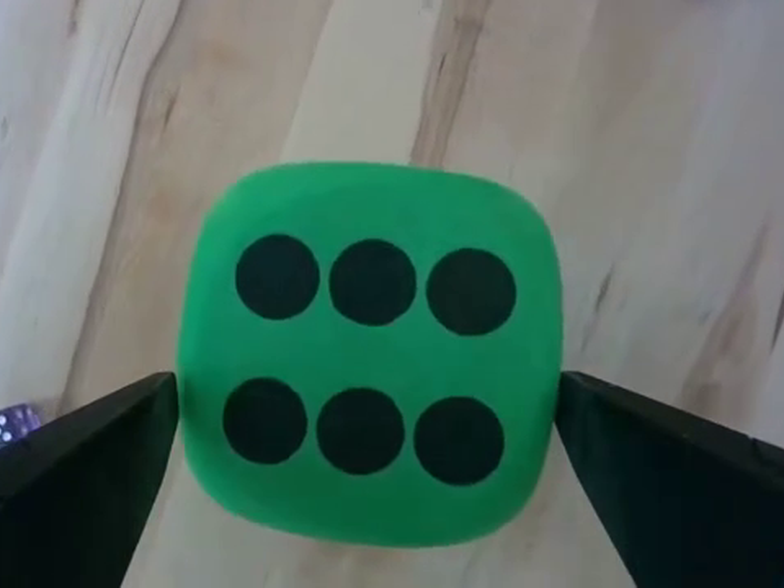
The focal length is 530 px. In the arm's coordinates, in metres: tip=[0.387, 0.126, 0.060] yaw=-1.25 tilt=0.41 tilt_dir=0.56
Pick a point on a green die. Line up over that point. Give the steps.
Green die: at (371, 348)
Where the gripper would land: (368, 390)
Offset right in the picture ≈ 0.001 m
Offset up in the picture ≈ 0.008 m
Picture right, in the arm's axes = (cos(yaw), sin(yaw)) = (cos(-1.25), sin(-1.25)) = (0.315, -0.949)
Picture up, in the arm's axes = (-sin(yaw), cos(yaw)) = (0.949, 0.315)
Move = offset right × picture right + offset up × picture up = 0.001 × (0.315, -0.949) + 0.008 × (0.949, 0.315) = (0.008, 0.002) m
Target = tip + move = (0.387, 0.126) + (0.008, 0.002) = (0.395, 0.128) m
Length of the move = √(0.008² + 0.002²) = 0.008 m
Already lined up (within 0.02 m)? 0.008 < 0.02, so yes
